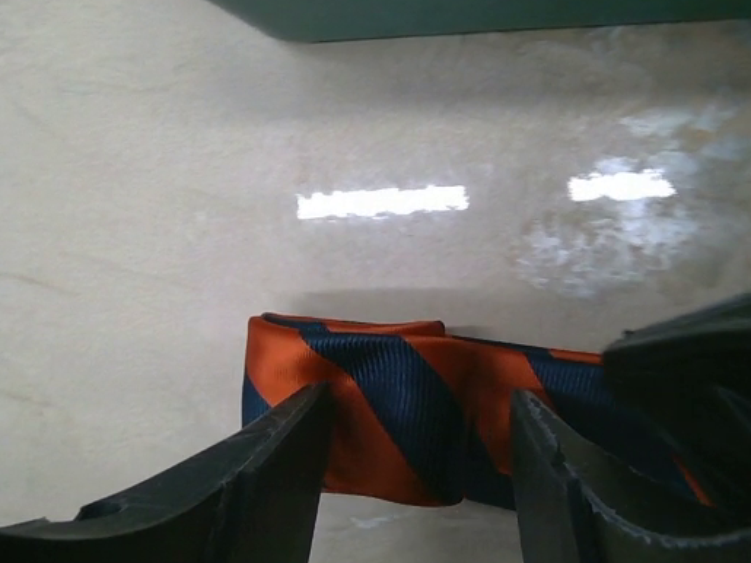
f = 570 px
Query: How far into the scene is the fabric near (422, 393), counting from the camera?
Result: 0.139m
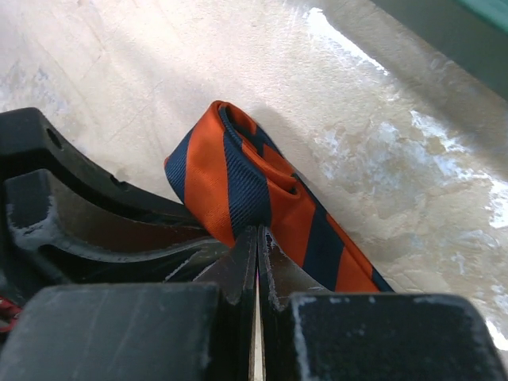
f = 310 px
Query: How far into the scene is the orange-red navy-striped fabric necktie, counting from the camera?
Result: 0.140m
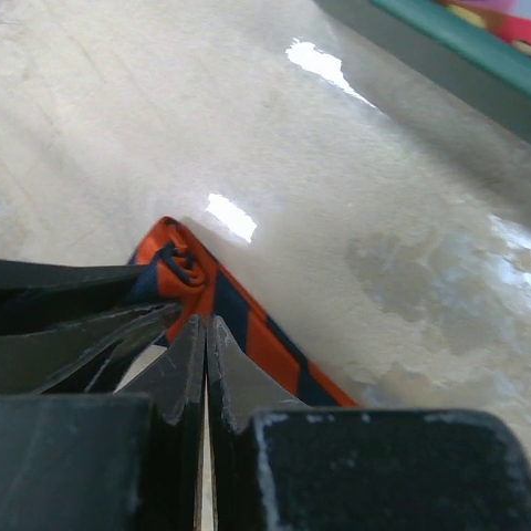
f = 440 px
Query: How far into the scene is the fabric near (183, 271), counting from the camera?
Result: 0.182m
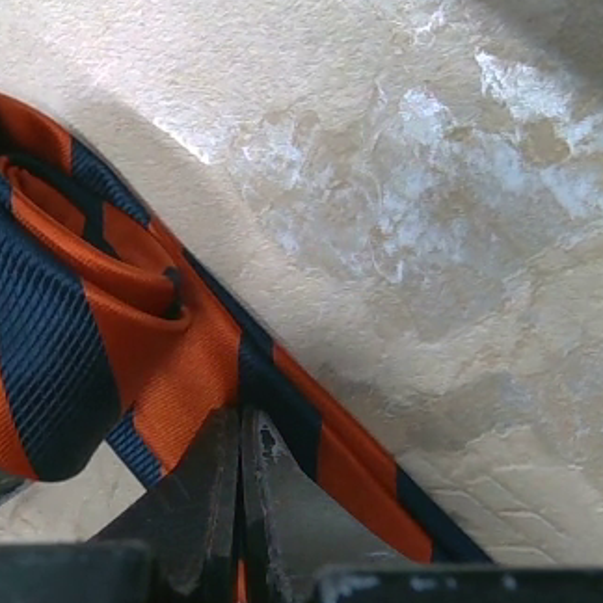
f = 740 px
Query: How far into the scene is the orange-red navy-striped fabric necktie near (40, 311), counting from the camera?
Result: 0.120m
